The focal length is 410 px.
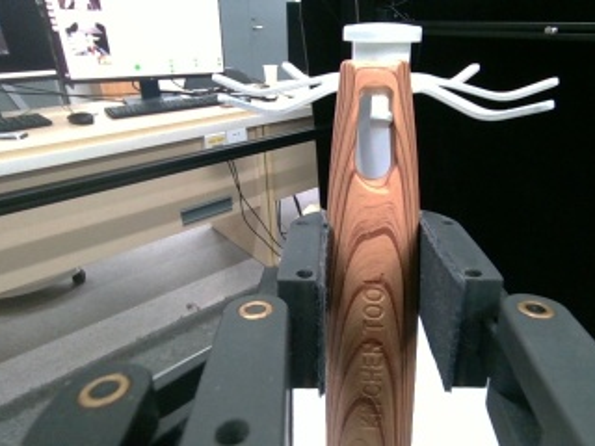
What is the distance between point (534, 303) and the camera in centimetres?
6.7

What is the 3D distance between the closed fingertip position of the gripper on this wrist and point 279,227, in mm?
1892

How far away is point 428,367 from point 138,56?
1588mm

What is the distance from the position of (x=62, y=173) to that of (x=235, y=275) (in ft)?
2.836

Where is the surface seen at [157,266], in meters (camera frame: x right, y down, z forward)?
(-0.673, 0.212, 2.011)

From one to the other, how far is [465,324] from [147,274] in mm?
2034

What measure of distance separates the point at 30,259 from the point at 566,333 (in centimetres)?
154.1

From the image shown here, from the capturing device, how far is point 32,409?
4.309 ft

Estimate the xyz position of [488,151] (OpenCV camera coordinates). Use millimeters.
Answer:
(582, -218, 1185)

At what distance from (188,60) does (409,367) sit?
1.849 m

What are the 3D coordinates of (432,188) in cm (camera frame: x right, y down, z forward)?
(47.9, -12.1, 139.6)

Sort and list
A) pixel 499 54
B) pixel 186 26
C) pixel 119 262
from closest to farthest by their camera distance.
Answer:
pixel 499 54, pixel 186 26, pixel 119 262

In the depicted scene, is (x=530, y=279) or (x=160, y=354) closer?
(x=530, y=279)

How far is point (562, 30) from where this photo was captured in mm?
924

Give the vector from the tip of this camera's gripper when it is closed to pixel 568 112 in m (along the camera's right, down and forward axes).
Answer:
(0.678, -0.293, 0.868)

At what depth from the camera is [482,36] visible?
1.078 m

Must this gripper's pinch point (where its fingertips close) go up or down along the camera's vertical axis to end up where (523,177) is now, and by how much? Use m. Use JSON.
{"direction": "up", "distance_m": 0.140}

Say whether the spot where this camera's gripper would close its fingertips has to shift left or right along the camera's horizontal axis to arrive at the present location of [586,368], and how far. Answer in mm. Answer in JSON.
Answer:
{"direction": "right", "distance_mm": 21}

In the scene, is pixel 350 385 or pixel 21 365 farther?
pixel 21 365

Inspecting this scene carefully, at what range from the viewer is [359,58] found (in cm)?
10.5

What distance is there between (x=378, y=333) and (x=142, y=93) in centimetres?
186.4

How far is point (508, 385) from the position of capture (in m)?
0.067

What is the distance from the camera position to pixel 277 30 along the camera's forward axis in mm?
5010

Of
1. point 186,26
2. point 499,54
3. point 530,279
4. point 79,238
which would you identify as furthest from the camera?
point 186,26

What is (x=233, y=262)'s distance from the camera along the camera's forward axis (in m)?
2.013

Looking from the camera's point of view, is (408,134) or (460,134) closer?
(408,134)

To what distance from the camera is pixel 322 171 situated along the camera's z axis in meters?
1.517
